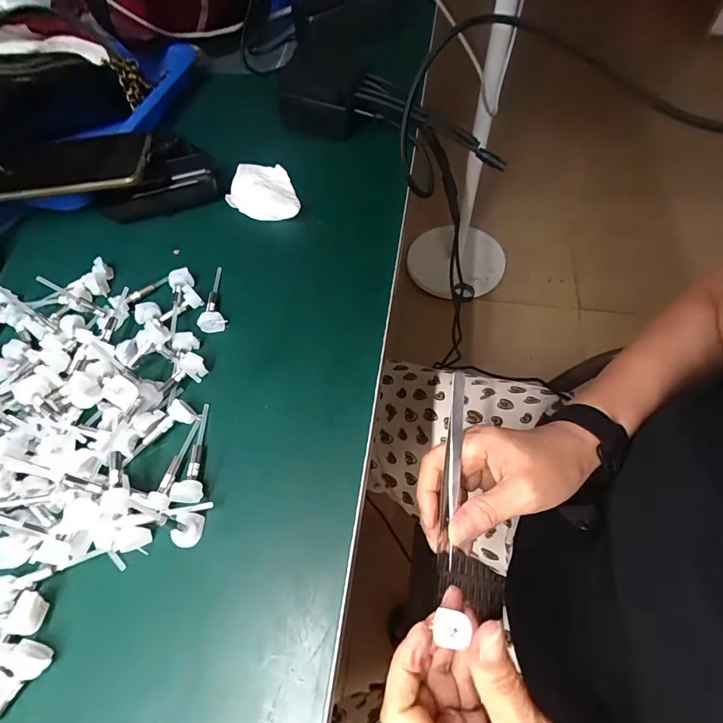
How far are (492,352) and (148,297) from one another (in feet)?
3.224

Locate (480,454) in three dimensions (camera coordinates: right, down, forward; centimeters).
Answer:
(8.2, 6.4, 28.3)

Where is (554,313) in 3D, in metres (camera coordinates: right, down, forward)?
(0.525, -0.132, 1.116)

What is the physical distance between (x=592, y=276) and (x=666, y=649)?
102.9 cm

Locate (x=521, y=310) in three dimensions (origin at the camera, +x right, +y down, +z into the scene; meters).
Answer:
(0.433, -0.138, 1.110)

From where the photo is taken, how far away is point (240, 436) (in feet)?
0.963

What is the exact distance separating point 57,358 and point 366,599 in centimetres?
74.9

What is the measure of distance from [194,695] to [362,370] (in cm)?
24.3

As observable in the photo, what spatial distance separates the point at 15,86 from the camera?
392mm

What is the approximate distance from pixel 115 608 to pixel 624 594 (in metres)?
0.302

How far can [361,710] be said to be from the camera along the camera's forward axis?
42.3 cm

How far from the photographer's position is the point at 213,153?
425 mm

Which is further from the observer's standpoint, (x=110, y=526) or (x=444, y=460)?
(x=444, y=460)

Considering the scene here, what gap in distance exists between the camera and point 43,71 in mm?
397

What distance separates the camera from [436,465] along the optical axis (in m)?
0.284

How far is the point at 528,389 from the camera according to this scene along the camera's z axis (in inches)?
19.88

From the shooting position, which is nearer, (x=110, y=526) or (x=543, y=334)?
(x=110, y=526)

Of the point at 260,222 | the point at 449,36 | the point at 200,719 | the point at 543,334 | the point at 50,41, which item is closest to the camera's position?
the point at 200,719

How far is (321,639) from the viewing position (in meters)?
0.215

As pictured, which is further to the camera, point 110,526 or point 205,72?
point 205,72

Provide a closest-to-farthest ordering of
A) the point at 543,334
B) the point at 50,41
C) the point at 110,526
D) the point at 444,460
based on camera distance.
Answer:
1. the point at 110,526
2. the point at 444,460
3. the point at 50,41
4. the point at 543,334

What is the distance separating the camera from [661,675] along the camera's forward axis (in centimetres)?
22.8

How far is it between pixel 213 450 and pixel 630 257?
115.6 cm
